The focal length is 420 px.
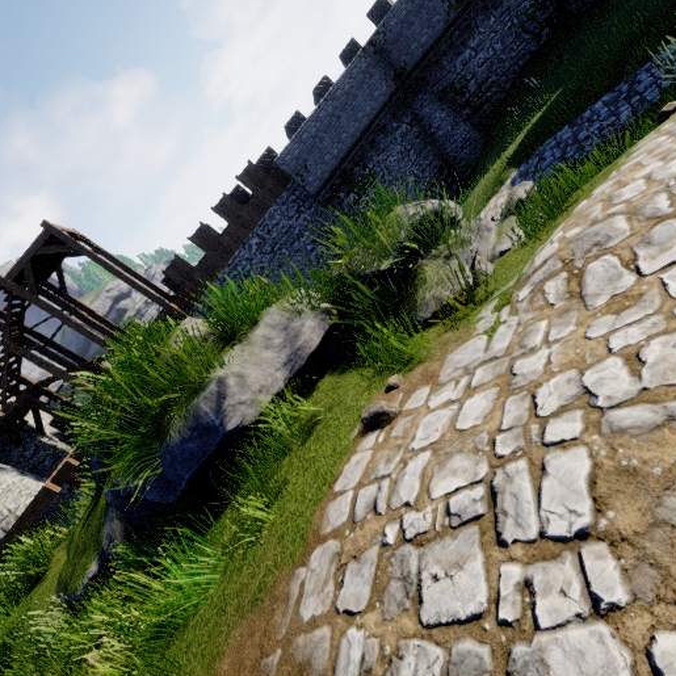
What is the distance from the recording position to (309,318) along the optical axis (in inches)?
201

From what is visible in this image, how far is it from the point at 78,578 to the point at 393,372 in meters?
5.00

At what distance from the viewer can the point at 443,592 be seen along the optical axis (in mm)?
1719

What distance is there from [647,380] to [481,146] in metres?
24.5

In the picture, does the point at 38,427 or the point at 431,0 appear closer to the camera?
the point at 431,0

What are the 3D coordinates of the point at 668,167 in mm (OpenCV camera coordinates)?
(2460, -1269, 3006)

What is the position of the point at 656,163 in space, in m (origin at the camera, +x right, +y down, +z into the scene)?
(2.58, -1.41, 3.27)

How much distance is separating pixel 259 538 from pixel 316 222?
2109cm

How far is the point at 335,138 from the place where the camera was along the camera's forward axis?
71.8 ft

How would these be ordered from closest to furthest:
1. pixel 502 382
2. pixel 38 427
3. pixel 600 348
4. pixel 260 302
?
pixel 600 348, pixel 502 382, pixel 260 302, pixel 38 427

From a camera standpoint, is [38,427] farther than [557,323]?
Yes

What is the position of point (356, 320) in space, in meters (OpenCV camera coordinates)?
(0.22, -0.20, 4.98)

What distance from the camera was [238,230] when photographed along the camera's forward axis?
71.0ft

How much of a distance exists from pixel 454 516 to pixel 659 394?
38.5 inches

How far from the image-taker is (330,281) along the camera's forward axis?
556 centimetres

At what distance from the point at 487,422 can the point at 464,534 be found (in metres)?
0.63

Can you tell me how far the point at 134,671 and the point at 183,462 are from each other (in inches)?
65.7

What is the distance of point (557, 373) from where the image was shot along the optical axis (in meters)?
2.12

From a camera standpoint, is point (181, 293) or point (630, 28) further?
point (181, 293)

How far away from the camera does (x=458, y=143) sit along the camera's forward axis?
2271 cm

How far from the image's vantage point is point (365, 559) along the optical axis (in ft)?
7.23

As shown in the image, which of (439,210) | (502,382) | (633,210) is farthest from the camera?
(439,210)

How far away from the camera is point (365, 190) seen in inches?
915
